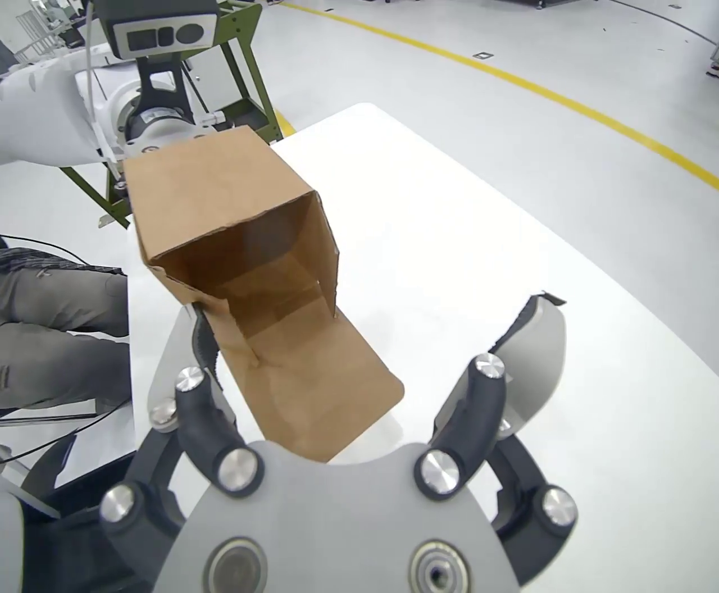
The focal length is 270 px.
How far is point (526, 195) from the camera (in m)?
1.142
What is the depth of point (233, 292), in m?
0.196
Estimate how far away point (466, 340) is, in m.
0.301
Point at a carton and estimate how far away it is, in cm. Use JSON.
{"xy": [278, 305], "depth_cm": 19.3}
